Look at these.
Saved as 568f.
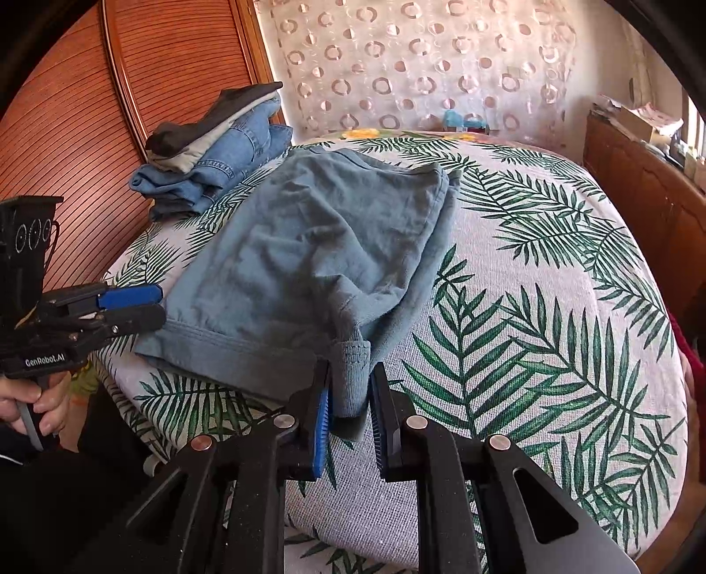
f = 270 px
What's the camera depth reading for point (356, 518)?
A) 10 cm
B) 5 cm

A)

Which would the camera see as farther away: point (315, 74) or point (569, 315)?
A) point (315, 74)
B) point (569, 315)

A)

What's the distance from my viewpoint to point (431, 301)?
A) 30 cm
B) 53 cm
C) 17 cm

C)

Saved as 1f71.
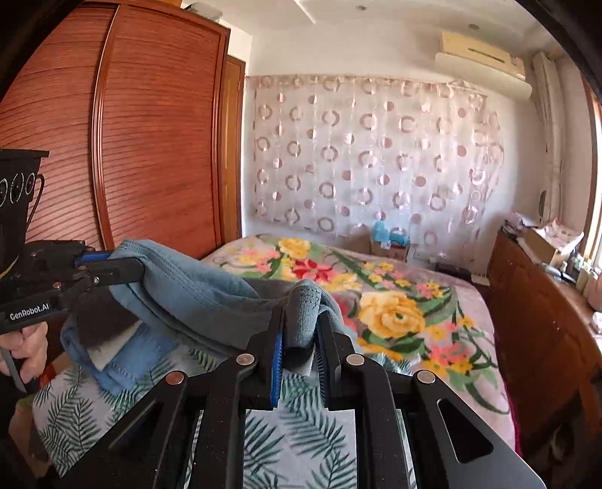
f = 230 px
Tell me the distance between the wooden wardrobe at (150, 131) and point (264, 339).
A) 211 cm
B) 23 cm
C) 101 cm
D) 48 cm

C)

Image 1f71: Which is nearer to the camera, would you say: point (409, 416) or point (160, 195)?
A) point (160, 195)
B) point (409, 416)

B)

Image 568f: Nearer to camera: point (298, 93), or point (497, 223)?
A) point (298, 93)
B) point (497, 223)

B)

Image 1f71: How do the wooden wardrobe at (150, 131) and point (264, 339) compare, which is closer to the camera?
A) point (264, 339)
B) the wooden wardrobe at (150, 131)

A)

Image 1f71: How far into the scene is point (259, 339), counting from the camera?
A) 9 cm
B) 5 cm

A)

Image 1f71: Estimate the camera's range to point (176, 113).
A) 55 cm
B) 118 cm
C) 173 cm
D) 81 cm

D)

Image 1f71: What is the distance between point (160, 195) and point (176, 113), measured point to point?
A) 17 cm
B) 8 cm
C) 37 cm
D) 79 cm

C)

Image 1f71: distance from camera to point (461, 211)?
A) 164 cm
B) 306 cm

A)

